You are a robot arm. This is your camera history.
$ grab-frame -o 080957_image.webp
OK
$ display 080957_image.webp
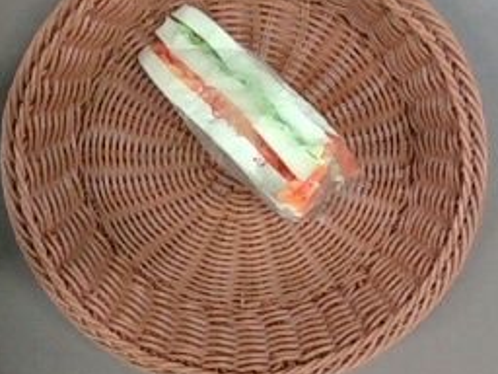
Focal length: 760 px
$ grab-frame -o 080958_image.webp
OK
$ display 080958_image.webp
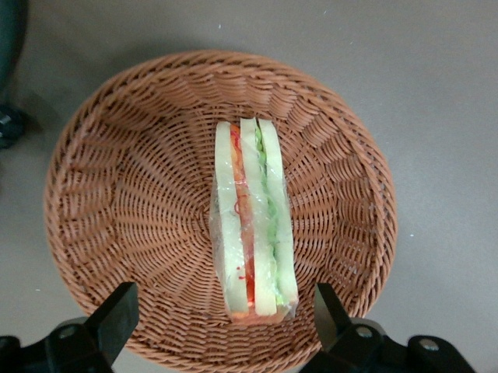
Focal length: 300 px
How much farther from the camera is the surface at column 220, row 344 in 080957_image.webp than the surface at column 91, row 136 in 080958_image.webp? 270 mm.
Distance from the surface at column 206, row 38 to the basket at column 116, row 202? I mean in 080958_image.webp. ~172 mm.
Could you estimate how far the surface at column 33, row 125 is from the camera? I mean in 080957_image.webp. ~460 mm.
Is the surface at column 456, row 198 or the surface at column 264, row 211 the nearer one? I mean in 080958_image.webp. The surface at column 264, row 211.
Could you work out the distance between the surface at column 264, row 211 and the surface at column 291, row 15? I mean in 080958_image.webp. ~169 mm.
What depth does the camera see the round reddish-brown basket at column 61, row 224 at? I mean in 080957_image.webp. ~490 mm.
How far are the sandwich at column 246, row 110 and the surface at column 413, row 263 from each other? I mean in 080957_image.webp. ~163 mm.
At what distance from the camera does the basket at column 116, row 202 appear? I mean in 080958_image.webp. ~291 mm.
